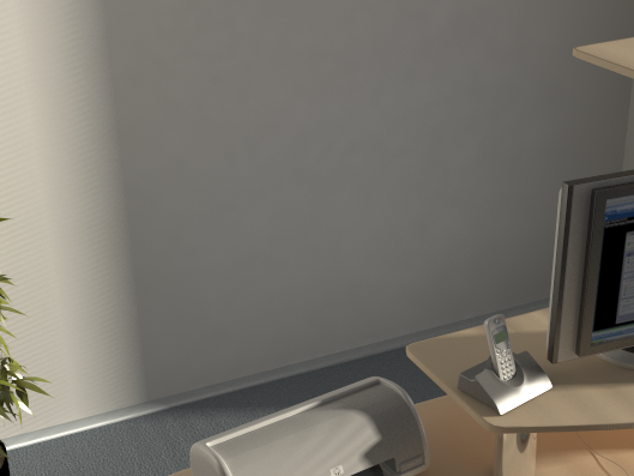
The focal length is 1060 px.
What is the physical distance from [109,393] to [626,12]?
225cm

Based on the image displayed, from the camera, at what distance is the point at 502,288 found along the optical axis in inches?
162

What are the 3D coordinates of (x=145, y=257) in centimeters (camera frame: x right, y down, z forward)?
(-55, 6, 341)

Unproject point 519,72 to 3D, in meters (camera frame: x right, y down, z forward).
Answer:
(0.70, -0.57, 3.77)

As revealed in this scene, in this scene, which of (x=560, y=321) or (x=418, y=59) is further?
(x=418, y=59)

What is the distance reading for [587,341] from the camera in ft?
6.80

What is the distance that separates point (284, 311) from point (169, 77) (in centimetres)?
96

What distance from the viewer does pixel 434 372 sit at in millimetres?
2154

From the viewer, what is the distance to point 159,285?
3.47 m

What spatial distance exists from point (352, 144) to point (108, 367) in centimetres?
111

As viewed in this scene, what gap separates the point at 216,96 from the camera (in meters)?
3.31

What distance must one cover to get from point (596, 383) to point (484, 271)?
76.7 inches

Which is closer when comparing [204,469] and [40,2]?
[204,469]

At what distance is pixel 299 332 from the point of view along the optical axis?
12.4 ft

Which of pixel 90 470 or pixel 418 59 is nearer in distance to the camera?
pixel 90 470

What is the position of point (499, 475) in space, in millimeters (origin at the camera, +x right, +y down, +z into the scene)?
(352, 459, 2059)

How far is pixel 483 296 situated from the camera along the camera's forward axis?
4.09 meters

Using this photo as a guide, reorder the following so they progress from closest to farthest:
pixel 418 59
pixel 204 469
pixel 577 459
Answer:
pixel 204 469 < pixel 577 459 < pixel 418 59

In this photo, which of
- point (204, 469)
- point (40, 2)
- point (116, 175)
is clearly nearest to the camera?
point (204, 469)

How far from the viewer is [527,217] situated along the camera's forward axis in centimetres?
403

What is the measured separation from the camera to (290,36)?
3.34m

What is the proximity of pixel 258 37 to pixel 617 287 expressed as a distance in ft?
5.31

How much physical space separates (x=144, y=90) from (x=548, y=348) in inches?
63.4
